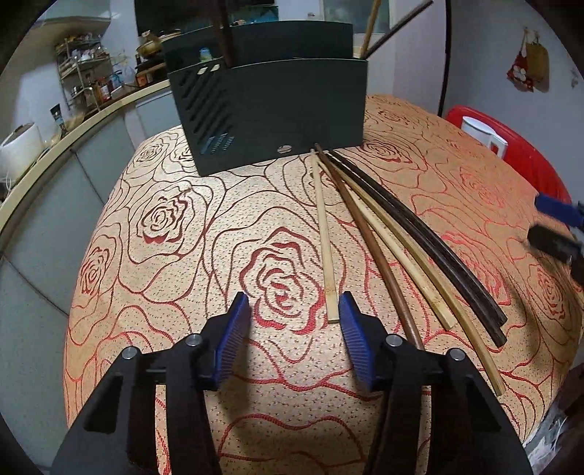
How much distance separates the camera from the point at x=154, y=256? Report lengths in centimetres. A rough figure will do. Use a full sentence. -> From where the picture was taken, the point at x=154, y=256 is about 16 centimetres away.
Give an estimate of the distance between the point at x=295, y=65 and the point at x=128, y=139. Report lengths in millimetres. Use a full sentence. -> The Euclidean distance from the point at x=295, y=65 to the point at x=128, y=139 measures 1069 millimetres.
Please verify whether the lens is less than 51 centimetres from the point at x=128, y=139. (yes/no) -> no
